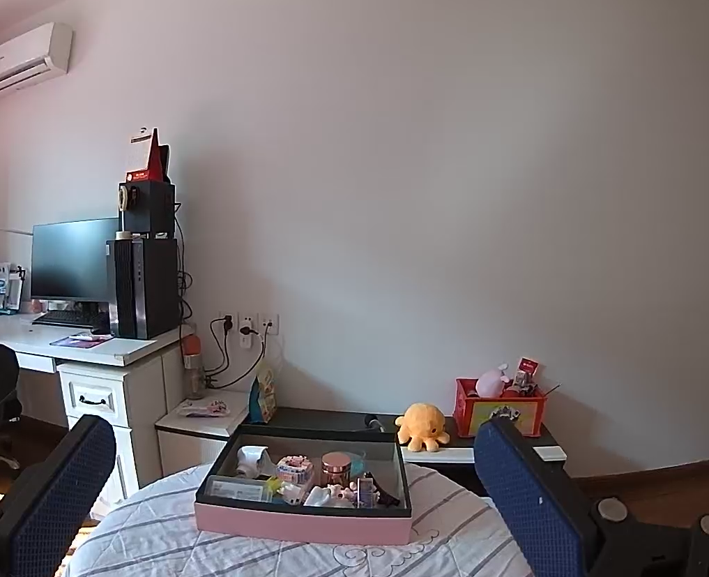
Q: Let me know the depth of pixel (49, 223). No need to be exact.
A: about 1.6 meters
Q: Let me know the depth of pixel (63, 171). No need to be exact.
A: about 1.7 meters
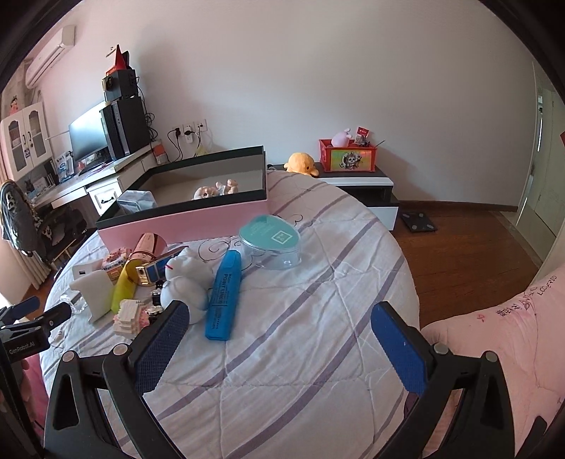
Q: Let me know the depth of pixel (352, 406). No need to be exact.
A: about 0.1 meters
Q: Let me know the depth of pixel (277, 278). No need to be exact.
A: about 0.2 meters
